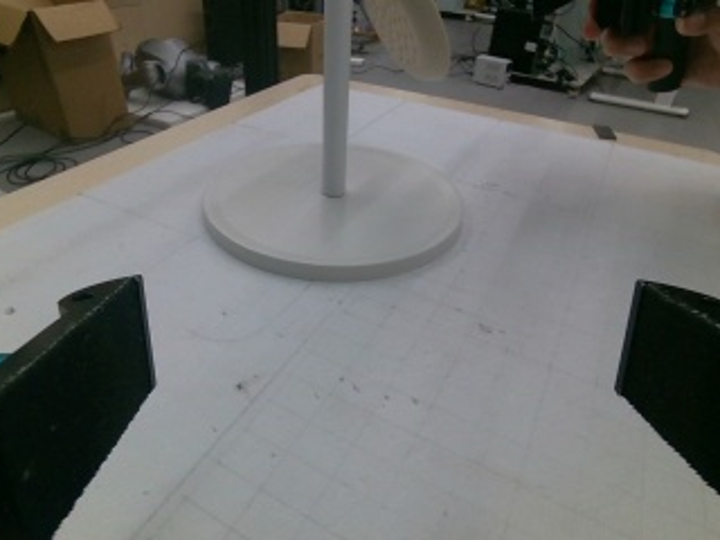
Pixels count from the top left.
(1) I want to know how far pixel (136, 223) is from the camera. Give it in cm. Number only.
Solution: 36.9
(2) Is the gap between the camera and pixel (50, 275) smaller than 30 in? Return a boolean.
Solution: True
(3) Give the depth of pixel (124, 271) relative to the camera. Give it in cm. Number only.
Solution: 32.0
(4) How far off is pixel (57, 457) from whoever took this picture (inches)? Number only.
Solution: 2.4
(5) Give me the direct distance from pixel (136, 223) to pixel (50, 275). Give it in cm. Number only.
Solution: 7.7
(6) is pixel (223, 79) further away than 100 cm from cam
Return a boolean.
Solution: True
